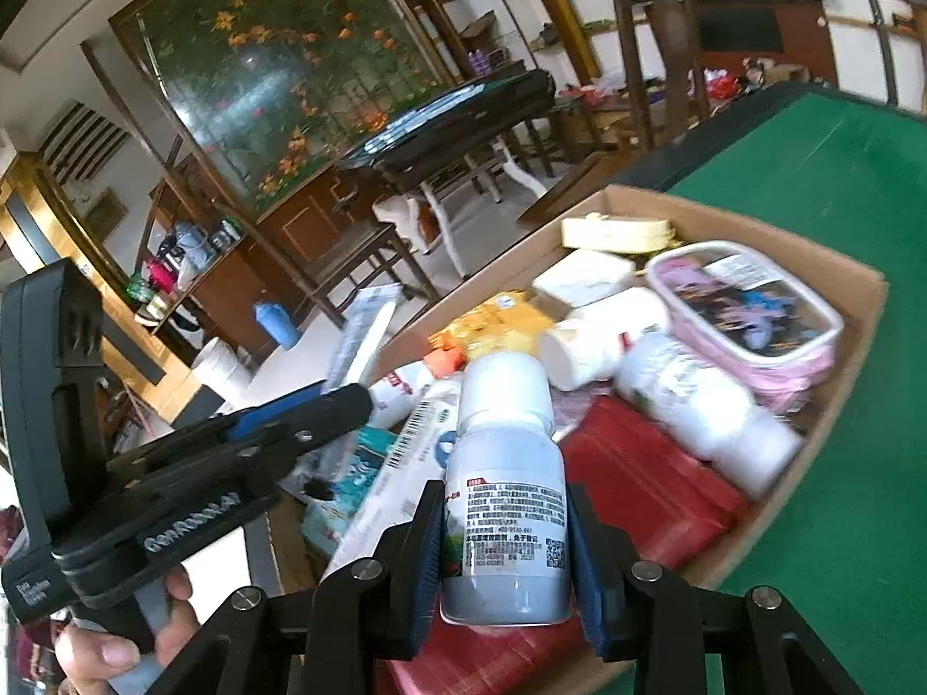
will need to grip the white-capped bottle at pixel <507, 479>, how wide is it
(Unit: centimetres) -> 3.2 cm.
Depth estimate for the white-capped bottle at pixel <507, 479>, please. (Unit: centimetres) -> 9.9 cm.
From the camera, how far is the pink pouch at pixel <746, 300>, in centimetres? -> 15.2 cm.
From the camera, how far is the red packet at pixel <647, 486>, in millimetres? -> 138 mm.
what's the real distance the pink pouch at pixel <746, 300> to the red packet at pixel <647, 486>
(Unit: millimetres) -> 93 mm.
